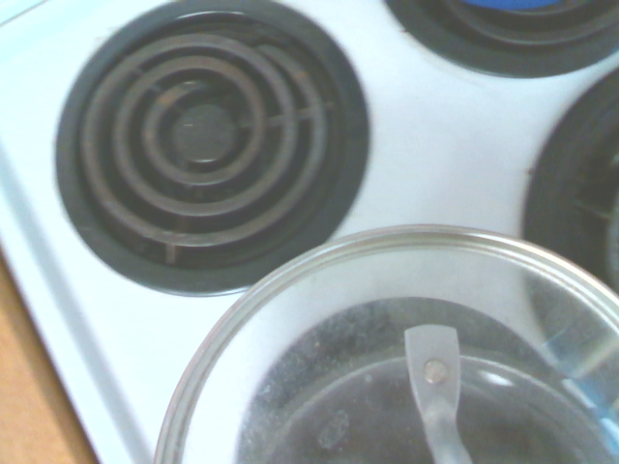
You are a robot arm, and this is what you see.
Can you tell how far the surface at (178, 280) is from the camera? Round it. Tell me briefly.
Looks like 33 centimeters.
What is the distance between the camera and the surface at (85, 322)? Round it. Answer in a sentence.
I'd say 33 centimeters.
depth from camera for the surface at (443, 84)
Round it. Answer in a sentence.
I'd say 35 centimeters.
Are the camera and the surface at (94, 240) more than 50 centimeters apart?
no
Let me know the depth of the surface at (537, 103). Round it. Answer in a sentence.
That's 34 centimeters.
